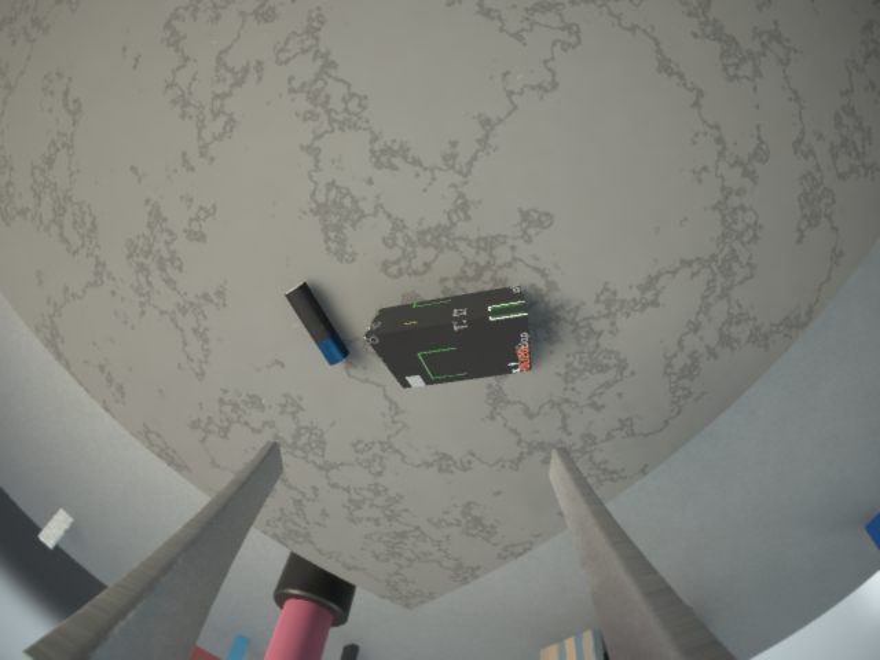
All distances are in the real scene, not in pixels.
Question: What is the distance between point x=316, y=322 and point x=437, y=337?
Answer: Around 7.2 centimetres.

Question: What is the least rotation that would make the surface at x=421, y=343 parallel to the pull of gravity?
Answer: Around 56 deg.

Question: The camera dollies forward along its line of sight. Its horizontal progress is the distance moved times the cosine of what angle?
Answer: Around 65 deg.

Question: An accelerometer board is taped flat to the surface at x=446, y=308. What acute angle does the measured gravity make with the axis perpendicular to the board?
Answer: Around 90 deg.

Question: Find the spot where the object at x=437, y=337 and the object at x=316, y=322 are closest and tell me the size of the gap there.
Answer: Around 2.4 centimetres.

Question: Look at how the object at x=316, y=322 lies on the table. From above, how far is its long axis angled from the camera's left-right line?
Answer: Around 63 deg.

